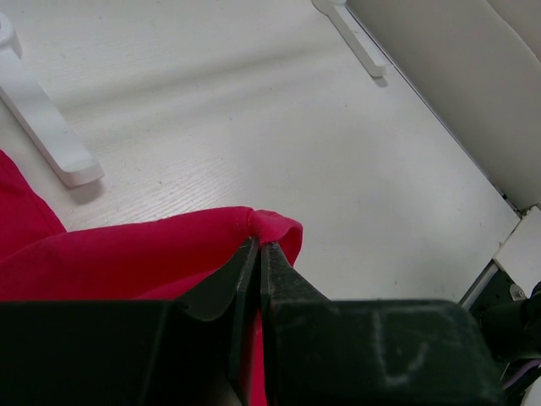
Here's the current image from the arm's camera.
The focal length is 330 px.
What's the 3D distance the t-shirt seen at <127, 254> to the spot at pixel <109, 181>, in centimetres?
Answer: 14.3
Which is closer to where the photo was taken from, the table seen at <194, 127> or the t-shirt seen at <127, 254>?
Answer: t-shirt
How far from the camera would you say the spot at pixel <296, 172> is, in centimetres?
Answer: 41.0
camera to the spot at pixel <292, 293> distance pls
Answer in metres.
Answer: 0.083
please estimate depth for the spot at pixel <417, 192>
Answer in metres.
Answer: 0.481
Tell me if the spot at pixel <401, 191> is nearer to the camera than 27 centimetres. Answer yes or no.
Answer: No
